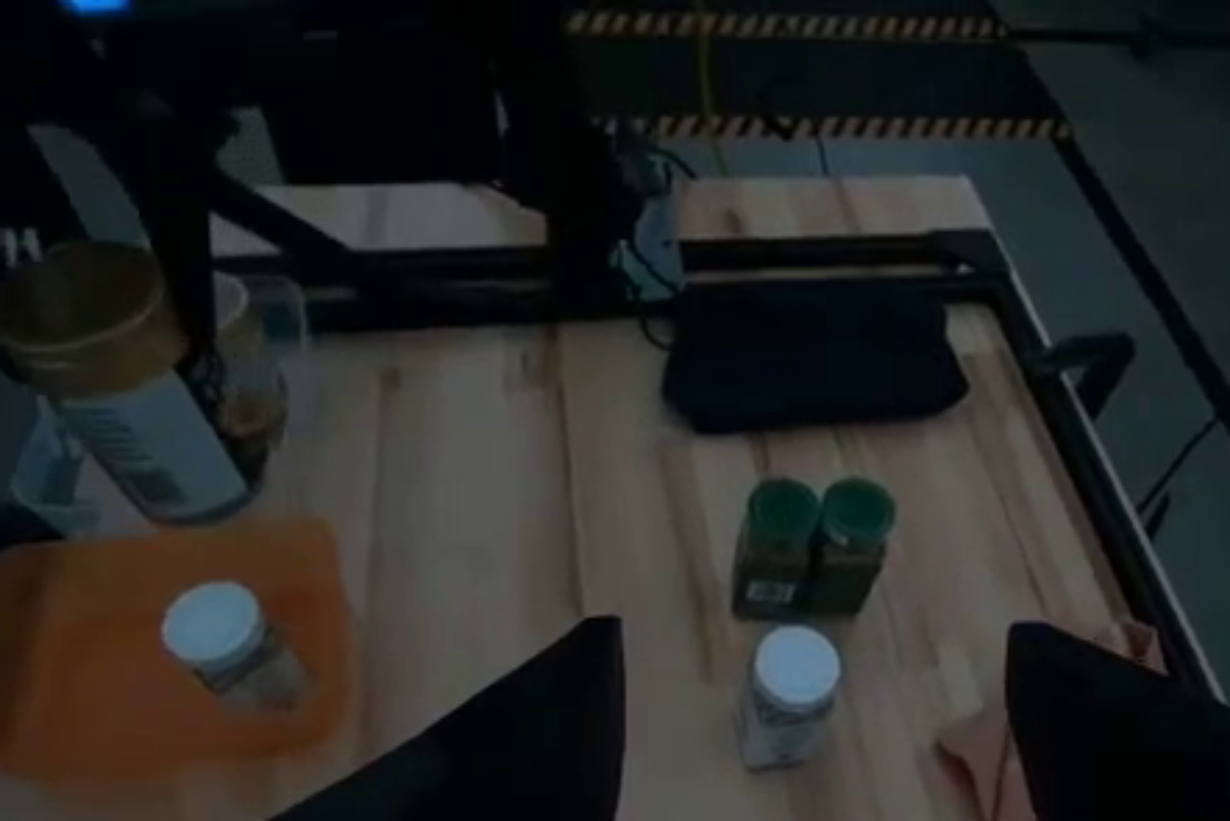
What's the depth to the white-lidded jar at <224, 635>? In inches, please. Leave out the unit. 17.8
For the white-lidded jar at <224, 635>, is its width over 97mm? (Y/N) N
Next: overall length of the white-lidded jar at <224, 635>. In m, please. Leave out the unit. 0.089
